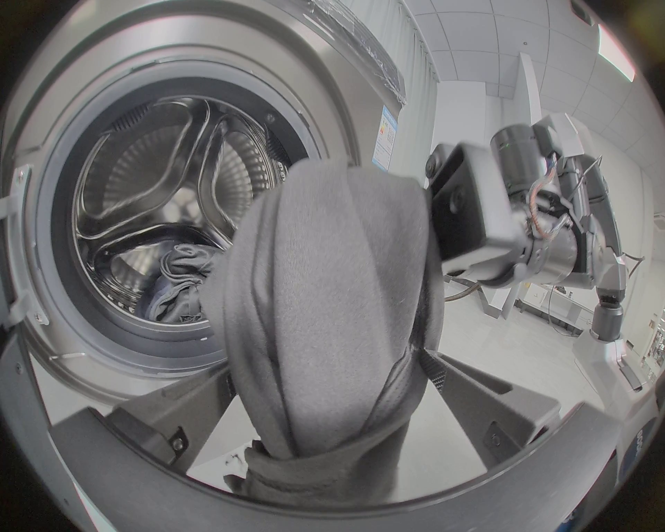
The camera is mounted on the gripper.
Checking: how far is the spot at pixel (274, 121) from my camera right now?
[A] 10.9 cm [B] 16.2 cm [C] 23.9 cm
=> [B] 16.2 cm
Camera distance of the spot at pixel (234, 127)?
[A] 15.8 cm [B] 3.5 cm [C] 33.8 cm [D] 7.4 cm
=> [C] 33.8 cm
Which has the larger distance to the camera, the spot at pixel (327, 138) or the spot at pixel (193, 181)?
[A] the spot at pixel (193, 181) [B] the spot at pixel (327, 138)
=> [A] the spot at pixel (193, 181)
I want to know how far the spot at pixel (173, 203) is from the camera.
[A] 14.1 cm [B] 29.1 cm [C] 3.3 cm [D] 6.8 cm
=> [B] 29.1 cm
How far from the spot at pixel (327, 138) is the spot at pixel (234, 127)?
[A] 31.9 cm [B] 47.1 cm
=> [A] 31.9 cm
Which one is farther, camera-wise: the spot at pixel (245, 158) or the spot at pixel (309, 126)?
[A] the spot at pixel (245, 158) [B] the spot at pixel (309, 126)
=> [A] the spot at pixel (245, 158)
